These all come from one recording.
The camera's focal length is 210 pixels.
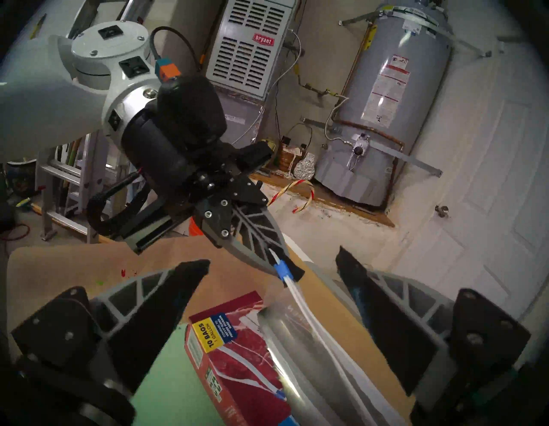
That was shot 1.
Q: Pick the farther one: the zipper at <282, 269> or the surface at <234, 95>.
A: the surface at <234, 95>
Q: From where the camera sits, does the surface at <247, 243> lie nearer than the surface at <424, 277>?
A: yes
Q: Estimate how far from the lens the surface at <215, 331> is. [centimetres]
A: 18.0 cm
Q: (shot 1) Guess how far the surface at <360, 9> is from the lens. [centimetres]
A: 140.0 cm
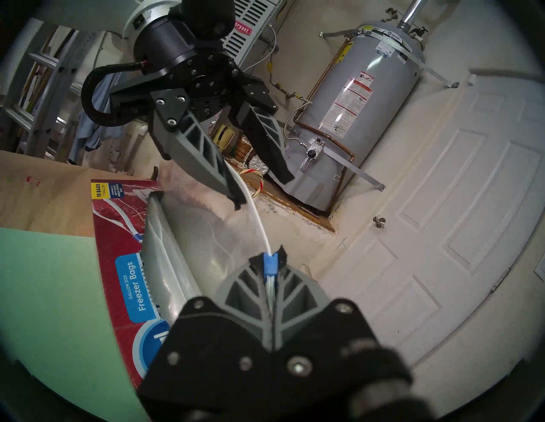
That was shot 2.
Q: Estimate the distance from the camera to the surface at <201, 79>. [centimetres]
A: 15.9 cm
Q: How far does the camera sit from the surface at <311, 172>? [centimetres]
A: 144.0 cm
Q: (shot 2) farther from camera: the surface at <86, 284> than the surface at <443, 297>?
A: no
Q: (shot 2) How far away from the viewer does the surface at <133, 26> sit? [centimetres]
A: 14.4 cm
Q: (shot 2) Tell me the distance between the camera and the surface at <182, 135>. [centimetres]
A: 13.5 cm
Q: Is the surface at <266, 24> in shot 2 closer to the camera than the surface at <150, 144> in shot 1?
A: no
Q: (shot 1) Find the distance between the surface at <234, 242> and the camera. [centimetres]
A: 16.2 cm
